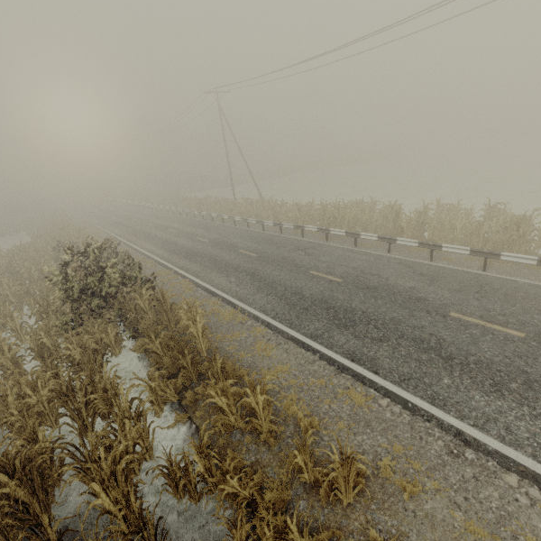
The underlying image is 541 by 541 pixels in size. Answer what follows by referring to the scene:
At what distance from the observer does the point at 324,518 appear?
191 inches

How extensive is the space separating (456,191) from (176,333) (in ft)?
96.6

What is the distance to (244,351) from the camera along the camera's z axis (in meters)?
9.14

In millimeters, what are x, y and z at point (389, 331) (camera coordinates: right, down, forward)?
(3515, 1801, 8593)

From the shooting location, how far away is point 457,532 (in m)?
4.42

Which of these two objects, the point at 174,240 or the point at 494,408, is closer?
the point at 494,408

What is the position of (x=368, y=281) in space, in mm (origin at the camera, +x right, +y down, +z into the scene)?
(3897, 443, 11536)

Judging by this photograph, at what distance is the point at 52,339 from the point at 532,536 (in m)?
13.1

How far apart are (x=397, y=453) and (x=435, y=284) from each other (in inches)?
272

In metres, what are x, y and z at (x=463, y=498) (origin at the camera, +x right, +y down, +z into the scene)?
(3.18, 3.76, 4.80)

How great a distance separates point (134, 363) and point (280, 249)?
9654 millimetres

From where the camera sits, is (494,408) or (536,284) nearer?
(494,408)

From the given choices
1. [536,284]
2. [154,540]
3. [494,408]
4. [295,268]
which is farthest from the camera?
[295,268]

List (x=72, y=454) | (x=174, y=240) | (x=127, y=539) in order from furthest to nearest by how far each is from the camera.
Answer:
1. (x=174, y=240)
2. (x=72, y=454)
3. (x=127, y=539)

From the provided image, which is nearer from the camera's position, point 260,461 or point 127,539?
point 127,539

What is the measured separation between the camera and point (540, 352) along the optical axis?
23.0 ft

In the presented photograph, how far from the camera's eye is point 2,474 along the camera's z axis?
16.1ft

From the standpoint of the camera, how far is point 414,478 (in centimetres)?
518
